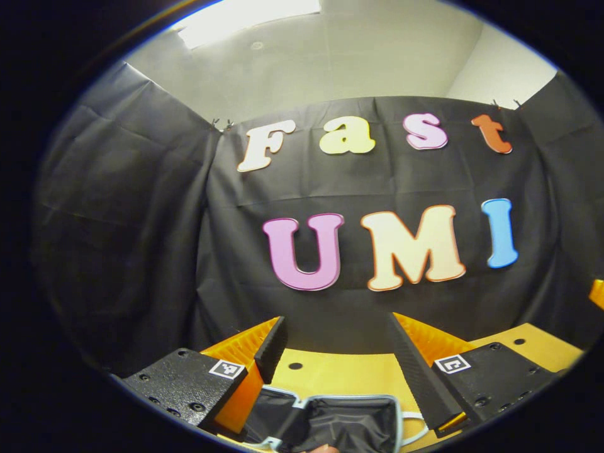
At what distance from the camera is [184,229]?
79.3 cm

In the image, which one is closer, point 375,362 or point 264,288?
point 375,362

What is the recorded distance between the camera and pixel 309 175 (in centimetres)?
73.0

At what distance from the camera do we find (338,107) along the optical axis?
0.706 meters

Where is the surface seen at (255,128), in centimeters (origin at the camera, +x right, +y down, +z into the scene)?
(-24.2, -53.1, 84.6)

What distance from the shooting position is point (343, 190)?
27.01 inches

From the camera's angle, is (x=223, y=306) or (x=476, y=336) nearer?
(x=476, y=336)

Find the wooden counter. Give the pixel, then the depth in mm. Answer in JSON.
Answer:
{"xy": [340, 374], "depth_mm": 487}

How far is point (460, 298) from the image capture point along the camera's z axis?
0.517 m

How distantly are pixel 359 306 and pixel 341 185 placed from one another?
50.0 centimetres

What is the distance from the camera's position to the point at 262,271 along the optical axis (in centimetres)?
79.7

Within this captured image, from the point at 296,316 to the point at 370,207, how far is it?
566 millimetres

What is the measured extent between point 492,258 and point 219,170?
4.100ft

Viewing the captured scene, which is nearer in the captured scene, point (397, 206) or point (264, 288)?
point (397, 206)

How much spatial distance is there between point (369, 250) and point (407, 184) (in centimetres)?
29.1

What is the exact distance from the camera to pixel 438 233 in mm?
555

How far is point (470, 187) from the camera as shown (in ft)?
1.679

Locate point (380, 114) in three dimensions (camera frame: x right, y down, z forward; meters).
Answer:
(0.290, -0.510, 0.641)
